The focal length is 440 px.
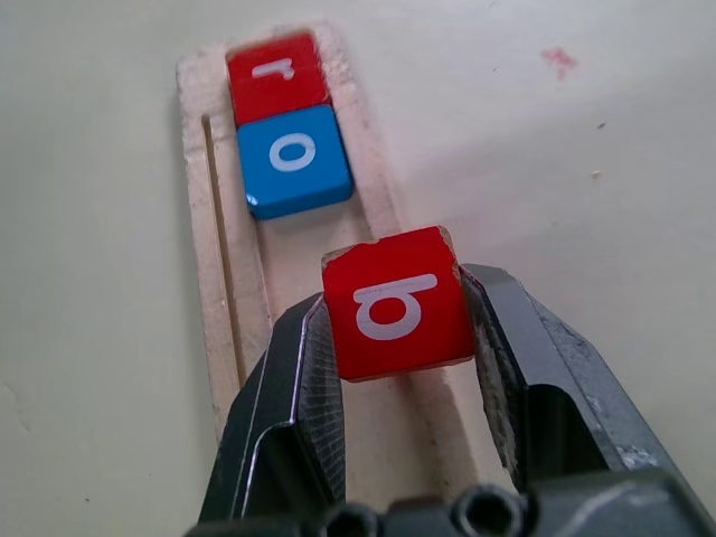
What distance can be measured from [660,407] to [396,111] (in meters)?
0.120

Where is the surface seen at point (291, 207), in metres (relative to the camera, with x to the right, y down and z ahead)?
(-0.018, -0.018, 0.132)

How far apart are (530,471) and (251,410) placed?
0.137ft

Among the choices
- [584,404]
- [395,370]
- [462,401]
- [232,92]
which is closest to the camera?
[584,404]

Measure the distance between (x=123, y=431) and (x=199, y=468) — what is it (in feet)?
0.077

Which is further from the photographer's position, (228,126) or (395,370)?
(228,126)

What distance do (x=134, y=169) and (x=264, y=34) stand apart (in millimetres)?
70

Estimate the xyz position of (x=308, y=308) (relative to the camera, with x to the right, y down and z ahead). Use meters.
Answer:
(-0.009, 0.008, 0.090)

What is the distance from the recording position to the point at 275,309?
4.91 inches

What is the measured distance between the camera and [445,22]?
0.170 metres

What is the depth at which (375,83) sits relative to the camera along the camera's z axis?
0.159 metres

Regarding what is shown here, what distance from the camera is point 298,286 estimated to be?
127 mm

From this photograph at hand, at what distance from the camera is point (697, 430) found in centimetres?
11.3

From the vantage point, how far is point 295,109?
14.1cm

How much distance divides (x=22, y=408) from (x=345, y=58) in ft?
0.483

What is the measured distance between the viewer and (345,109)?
145 millimetres

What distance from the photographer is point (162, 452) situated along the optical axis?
11.5 cm

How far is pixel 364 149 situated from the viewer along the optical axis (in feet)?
0.460

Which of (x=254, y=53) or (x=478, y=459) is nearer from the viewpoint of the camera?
(x=478, y=459)

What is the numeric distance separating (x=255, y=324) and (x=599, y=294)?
99 millimetres

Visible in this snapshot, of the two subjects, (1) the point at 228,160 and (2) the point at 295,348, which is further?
(1) the point at 228,160

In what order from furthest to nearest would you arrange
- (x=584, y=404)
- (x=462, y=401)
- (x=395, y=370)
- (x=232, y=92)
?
(x=232, y=92)
(x=462, y=401)
(x=395, y=370)
(x=584, y=404)

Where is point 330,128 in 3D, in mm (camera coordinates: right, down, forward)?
(-7, -44, 138)
